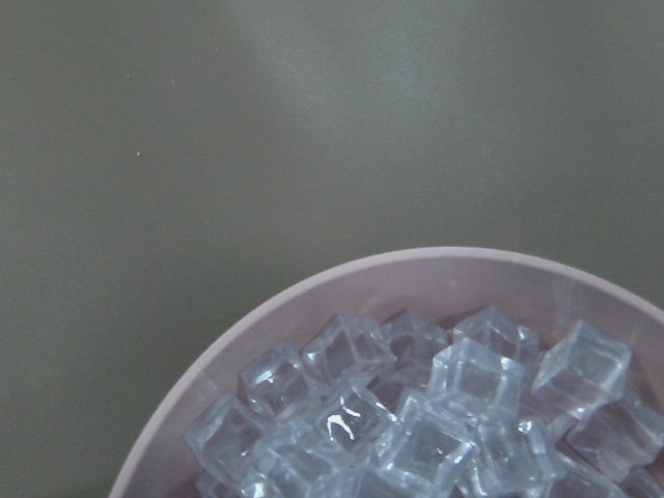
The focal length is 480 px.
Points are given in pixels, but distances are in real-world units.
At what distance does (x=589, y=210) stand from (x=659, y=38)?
0.138 metres

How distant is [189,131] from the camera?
0.293 meters

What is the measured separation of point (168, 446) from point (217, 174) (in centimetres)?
17.1

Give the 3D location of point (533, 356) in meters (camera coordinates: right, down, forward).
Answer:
(0.073, 0.038, 0.175)

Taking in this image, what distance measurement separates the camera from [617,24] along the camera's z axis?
0.313 metres

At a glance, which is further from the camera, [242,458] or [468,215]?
[468,215]

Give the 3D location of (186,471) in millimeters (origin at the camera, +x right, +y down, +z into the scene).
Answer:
(-48, 72, 157)

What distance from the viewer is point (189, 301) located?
25.7cm

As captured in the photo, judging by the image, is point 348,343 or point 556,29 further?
point 556,29

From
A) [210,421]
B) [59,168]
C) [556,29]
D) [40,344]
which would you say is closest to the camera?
[210,421]

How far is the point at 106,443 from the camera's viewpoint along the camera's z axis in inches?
9.18

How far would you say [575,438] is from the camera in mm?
167

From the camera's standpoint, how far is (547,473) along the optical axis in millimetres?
159

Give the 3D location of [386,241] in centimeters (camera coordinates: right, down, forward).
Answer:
(3.0, -0.6, 26.5)

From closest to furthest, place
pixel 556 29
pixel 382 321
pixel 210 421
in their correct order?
1. pixel 210 421
2. pixel 382 321
3. pixel 556 29

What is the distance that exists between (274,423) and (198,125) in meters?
0.196

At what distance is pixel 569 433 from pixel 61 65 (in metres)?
0.348

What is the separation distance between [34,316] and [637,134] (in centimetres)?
35.6

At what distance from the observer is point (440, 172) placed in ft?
0.914

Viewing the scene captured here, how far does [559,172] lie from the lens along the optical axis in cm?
27.7

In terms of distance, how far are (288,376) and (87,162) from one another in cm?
20.0

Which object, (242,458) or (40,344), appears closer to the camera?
(242,458)

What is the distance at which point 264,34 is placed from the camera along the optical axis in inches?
12.45
